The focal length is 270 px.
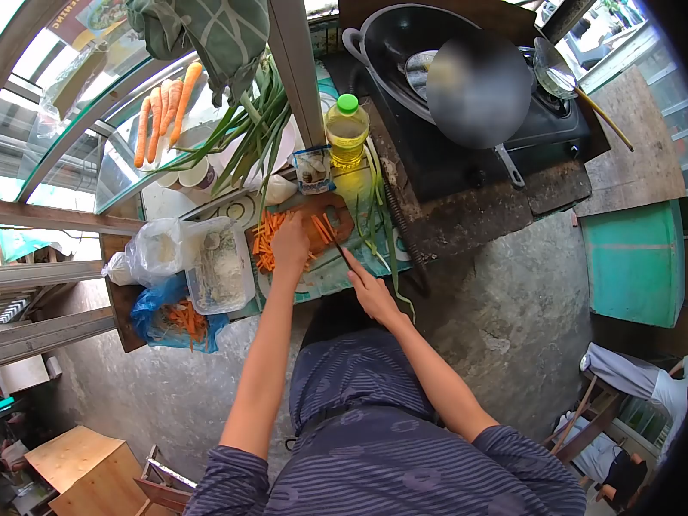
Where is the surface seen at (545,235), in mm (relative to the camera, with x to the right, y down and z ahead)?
(1510, -155, 1542)

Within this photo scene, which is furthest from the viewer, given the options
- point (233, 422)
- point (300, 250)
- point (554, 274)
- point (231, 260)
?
point (554, 274)

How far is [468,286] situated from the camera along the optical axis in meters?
1.448

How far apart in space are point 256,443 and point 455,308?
1451 mm

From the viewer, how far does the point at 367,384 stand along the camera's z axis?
1.328ft

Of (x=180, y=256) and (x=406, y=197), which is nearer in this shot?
(x=180, y=256)

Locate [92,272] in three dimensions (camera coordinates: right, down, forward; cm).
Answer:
(-54.6, 3.5, 37.9)

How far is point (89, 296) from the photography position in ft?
4.620

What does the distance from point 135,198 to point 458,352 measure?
1765mm

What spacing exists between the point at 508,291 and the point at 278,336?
1.633 metres

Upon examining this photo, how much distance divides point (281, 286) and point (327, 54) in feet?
2.075

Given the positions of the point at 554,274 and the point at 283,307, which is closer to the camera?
the point at 283,307

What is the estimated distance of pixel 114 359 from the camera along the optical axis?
1.416m

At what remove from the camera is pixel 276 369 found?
0.343 metres

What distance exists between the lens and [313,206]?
1.875 ft

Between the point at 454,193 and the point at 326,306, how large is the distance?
0.490 m

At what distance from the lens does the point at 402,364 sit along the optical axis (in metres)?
0.456

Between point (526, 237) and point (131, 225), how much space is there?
6.690 ft

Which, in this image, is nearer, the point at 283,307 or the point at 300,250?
the point at 283,307

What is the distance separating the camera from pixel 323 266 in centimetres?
58.5

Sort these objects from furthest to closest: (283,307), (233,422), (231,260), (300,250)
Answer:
(231,260) → (300,250) → (283,307) → (233,422)

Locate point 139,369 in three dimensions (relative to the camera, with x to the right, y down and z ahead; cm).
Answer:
(-155.1, 88.3, 145.0)

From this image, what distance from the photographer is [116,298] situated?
1.419 feet
